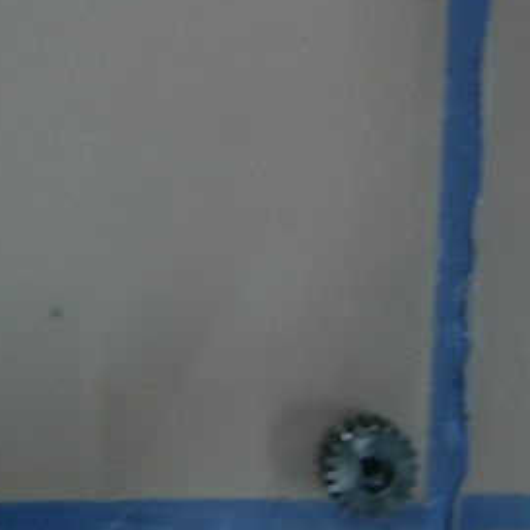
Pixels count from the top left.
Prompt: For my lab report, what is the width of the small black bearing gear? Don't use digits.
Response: two centimetres

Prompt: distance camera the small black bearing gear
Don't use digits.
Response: twenty-two centimetres

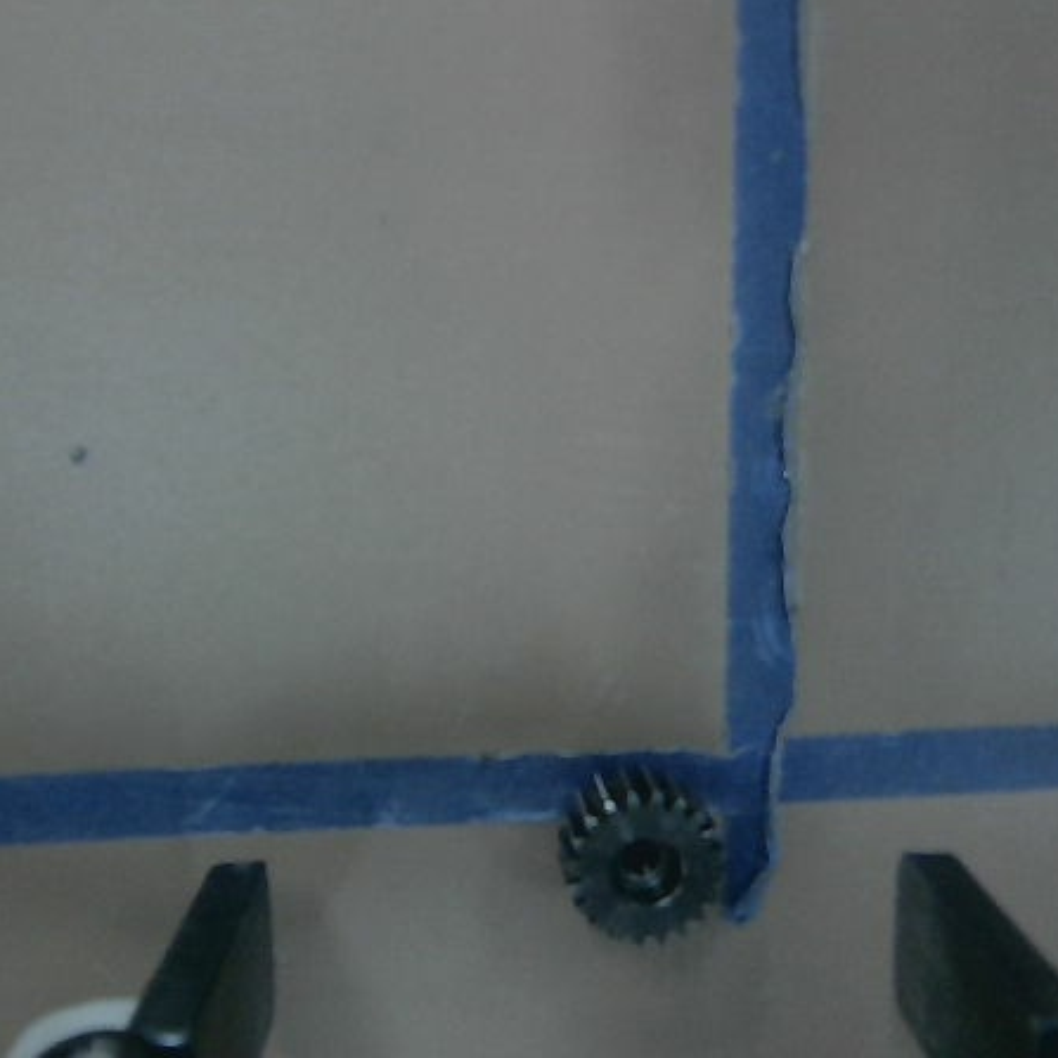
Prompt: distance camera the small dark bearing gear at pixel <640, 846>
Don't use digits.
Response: sixteen centimetres

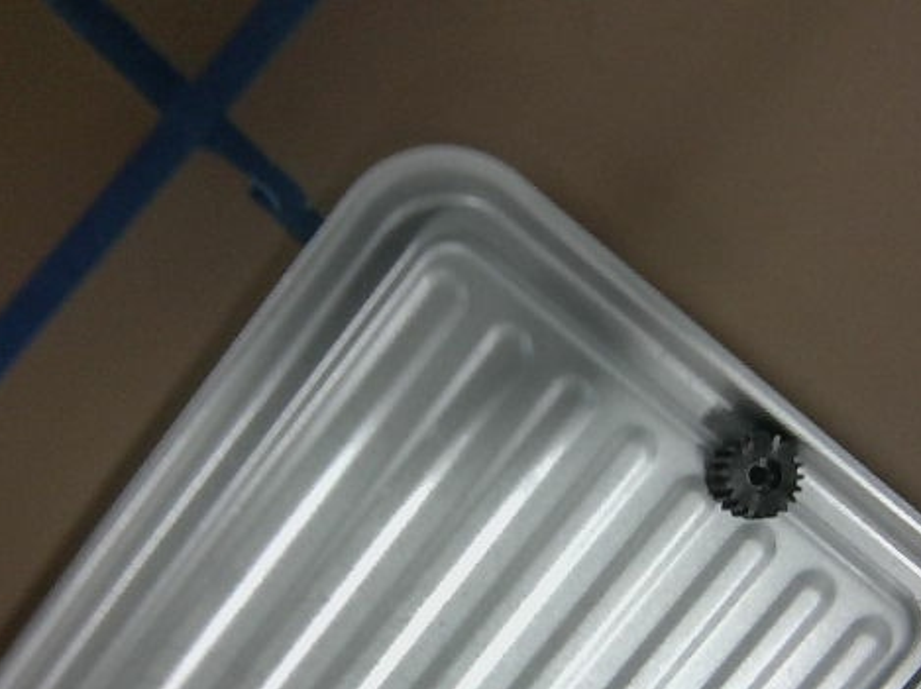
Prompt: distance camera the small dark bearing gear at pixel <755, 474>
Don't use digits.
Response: twenty-three centimetres

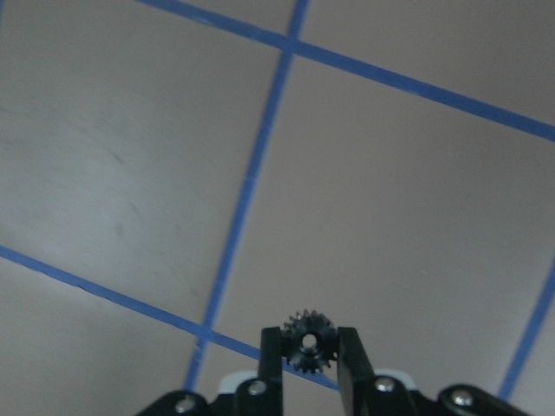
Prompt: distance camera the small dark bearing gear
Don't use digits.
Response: fifteen centimetres

